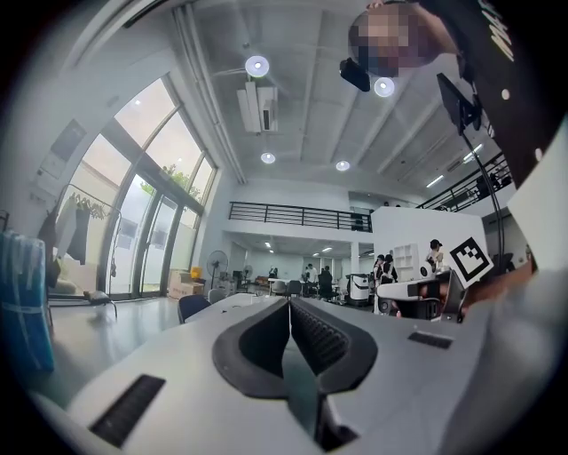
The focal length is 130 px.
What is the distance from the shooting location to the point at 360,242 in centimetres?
503.1

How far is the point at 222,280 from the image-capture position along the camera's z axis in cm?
458.4

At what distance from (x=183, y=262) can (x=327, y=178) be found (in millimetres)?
6491

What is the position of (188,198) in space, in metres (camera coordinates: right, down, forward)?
(-2.734, -0.879, 3.172)

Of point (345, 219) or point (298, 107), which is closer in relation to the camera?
point (298, 107)

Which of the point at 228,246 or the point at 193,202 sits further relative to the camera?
the point at 228,246

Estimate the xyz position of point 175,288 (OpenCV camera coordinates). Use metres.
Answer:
(-2.576, 1.338, 2.408)

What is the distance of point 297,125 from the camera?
13.920 ft

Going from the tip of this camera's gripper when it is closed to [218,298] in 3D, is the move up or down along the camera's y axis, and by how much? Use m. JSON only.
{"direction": "down", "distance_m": 0.718}

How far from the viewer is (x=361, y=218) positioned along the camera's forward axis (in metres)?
5.623

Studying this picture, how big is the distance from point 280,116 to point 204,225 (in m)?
4.564

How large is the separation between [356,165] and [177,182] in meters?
7.110

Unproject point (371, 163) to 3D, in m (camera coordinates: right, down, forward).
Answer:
(4.067, -3.256, 5.457)

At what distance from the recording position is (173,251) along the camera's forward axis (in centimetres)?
281.9

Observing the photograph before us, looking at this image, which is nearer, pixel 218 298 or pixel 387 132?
pixel 218 298

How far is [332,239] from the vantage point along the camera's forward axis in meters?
5.036

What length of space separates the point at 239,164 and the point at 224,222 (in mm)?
2355

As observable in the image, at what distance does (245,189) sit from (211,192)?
182.2 cm

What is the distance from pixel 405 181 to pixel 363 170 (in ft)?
8.966

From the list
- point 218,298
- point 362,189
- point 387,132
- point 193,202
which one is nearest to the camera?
point 218,298

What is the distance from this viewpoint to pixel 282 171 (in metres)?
5.986

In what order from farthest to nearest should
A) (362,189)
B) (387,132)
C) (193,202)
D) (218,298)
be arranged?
(362,189) → (387,132) → (193,202) → (218,298)

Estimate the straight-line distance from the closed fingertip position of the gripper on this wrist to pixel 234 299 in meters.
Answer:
1.528

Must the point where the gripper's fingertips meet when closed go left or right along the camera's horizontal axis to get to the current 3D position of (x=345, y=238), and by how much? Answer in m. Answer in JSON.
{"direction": "right", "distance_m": 2.307}

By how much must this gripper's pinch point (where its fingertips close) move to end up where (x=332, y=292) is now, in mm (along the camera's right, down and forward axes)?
(1418, 1927, 3787)

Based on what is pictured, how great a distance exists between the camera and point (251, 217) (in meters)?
5.411

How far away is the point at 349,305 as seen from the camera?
385.6 centimetres
